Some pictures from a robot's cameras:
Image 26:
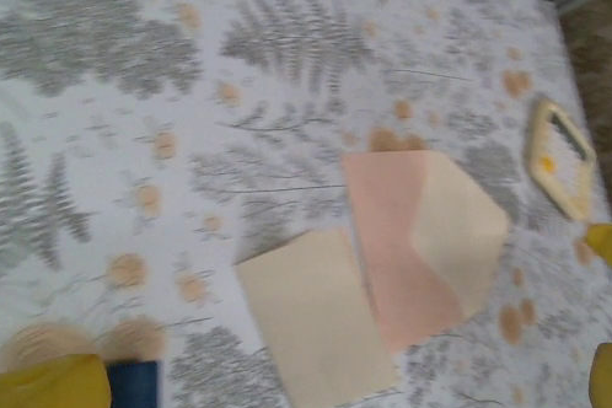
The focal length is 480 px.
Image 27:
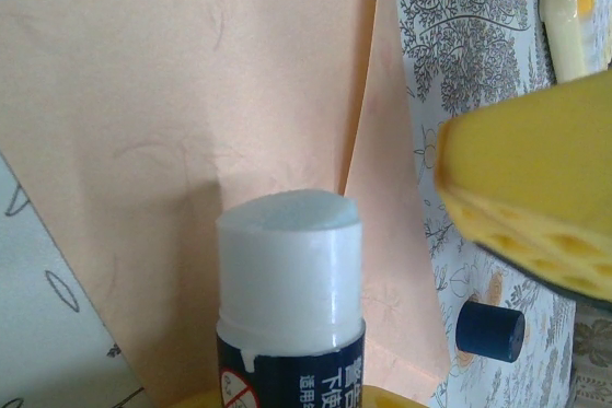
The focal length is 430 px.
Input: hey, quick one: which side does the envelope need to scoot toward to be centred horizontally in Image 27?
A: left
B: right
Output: B
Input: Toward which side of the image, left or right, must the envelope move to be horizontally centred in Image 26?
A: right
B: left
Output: B
